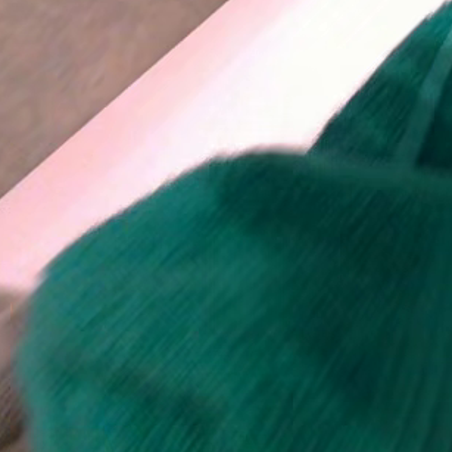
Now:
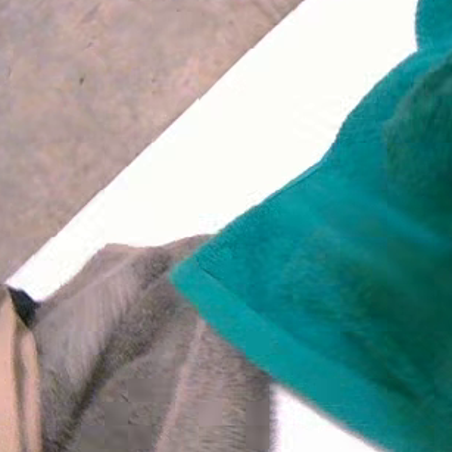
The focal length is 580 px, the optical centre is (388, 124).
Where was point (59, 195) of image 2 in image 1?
out of view
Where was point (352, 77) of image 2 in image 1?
[286, 88]
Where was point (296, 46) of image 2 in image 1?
[225, 46]
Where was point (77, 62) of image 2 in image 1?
out of view
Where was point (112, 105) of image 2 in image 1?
[9, 106]
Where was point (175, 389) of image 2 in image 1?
out of view
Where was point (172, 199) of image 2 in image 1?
[76, 220]
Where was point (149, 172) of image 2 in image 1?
[51, 185]
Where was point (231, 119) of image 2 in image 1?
[148, 128]
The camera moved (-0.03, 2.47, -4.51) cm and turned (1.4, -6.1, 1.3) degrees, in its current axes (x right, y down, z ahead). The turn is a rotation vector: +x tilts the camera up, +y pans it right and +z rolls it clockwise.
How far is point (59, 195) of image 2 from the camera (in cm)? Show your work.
Same point in image 1: out of view, so can't triangulate
Depth by eye ≈ 61.0 cm
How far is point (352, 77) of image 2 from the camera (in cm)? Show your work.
Same point in image 1: (286, 88)
Lens distortion: small
With the camera's turn undone = (286, 88) rotated by (-1.4, 6.1, -1.3) degrees = (348, 104)
Shift in y = 104 − 77 = 27 px
Pixels from centre = 104 − 124 = -20 px
Depth = (focal length × move down − pixels from centre × move ahead) ÷ shift = (580 × 2.47 − (-20) × (-4.51)) ÷ 27 = (1432.6 − 90.2) ÷ 27 = 1342.4 ÷ 27 = 49.7 cm
